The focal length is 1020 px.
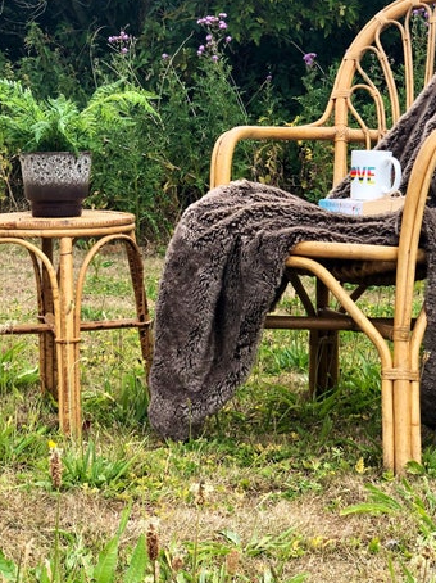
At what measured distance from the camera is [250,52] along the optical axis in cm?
628

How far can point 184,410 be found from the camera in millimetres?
2270

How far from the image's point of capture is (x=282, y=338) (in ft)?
11.2

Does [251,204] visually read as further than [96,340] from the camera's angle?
No

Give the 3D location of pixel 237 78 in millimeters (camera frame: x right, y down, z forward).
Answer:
(123, -1320, 6300)

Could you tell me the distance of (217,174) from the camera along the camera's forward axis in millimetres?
2615

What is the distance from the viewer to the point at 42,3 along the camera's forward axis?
703cm

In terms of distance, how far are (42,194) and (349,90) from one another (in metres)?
1.06

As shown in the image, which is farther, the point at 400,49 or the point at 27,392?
the point at 400,49

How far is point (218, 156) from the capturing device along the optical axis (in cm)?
260

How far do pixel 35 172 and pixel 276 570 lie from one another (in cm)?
113

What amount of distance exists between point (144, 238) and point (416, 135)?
2.59 m

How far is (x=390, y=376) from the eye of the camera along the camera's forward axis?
2.12 metres

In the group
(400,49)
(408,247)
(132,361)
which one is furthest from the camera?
(400,49)

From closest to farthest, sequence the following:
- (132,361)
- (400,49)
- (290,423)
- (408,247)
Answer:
(408,247) → (290,423) → (132,361) → (400,49)

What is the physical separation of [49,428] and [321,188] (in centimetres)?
298

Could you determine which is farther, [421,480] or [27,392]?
[27,392]

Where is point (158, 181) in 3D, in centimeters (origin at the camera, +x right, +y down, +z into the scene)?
(-29, -53, 494)

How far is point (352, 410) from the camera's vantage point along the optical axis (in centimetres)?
258

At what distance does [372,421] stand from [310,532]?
27.2 inches

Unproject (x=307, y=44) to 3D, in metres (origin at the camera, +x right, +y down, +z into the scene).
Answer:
(0.55, -1.52, 6.21)

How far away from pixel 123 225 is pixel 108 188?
2.55 meters

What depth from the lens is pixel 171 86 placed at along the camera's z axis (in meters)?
5.32
